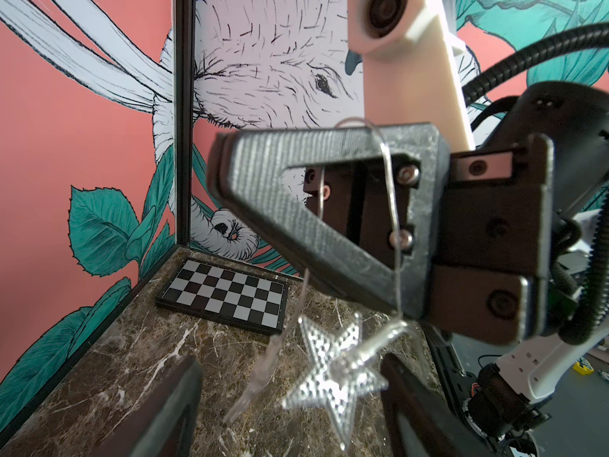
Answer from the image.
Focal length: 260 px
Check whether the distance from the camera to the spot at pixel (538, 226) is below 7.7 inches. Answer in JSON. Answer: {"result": true}
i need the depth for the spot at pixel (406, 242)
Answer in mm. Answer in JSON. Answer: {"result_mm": 90}
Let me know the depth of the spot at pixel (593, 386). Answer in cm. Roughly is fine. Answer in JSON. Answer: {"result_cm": 70}
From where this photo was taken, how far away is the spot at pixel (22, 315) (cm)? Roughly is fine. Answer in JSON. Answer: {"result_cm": 35}
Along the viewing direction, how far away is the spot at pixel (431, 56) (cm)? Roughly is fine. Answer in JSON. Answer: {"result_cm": 12}
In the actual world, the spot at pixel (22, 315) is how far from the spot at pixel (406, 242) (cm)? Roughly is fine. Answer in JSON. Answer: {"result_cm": 53}
